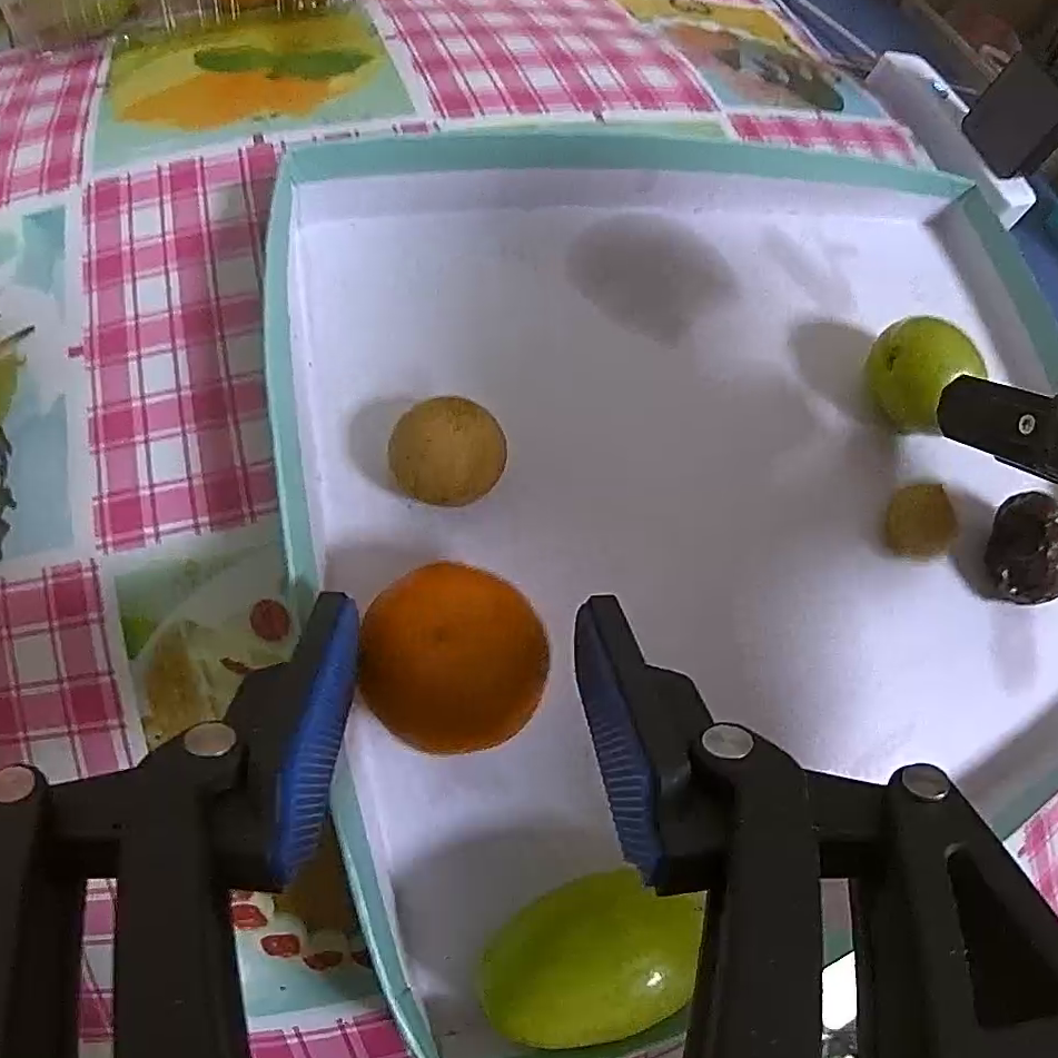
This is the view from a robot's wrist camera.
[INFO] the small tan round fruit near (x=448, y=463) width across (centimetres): 2.7
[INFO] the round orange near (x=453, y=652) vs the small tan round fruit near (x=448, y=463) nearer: round orange
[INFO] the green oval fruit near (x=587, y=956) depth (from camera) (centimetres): 9.9
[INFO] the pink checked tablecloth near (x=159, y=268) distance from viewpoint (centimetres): 18.5
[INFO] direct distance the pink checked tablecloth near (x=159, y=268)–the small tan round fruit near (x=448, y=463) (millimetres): 109
